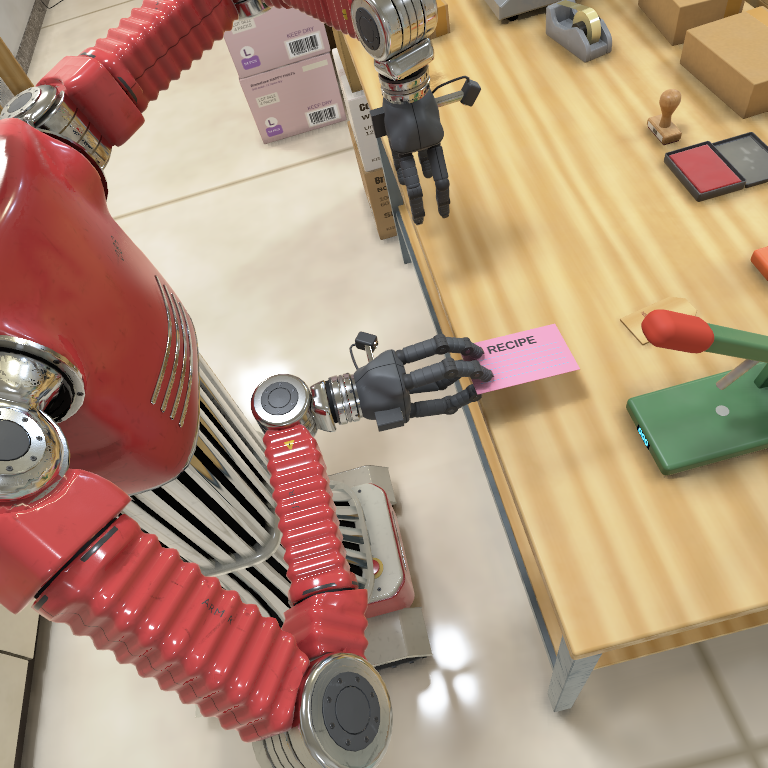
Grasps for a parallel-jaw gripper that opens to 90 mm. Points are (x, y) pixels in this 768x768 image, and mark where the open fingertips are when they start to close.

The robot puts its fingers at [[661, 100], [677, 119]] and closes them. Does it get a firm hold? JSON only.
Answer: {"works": true}

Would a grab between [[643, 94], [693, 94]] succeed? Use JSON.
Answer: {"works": false, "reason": "misses"}

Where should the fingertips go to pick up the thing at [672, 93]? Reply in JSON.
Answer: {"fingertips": [[652, 113], [682, 104]]}

